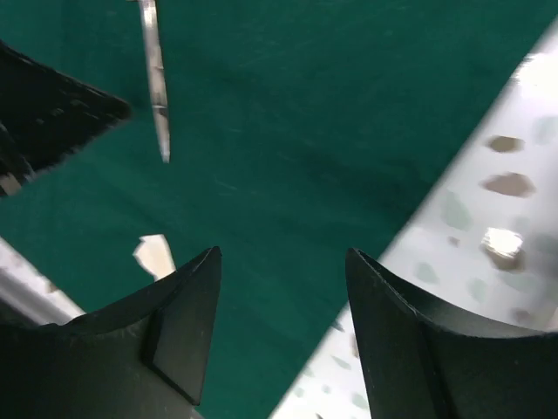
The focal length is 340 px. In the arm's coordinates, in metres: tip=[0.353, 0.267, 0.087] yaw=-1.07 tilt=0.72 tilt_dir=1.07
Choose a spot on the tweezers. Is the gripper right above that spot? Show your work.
Tweezers: pixel (161, 109)
Where the gripper would land: (333, 214)
Error right in the picture ≈ -0.129 m
Error up in the picture ≈ 0.063 m
Picture right, in the arm's axes = (cos(yaw), sin(yaw)) = (cos(-1.07), sin(-1.07)) = (0.480, -0.877)
Picture up, in the arm's axes = (-sin(yaw), cos(yaw)) = (0.877, 0.480)
Move = error right * picture right + error up * picture up = -0.129 * (0.480, -0.877) + 0.063 * (0.877, 0.480) = (-0.007, 0.143) m
Target = tip + move = (0.353, 0.267) + (-0.007, 0.143) = (0.346, 0.410) m
Length of the move = sqrt((-0.007)^2 + 0.143^2) = 0.143 m
Lined up (within 0.02 m)? 0.143 >= 0.02, so no
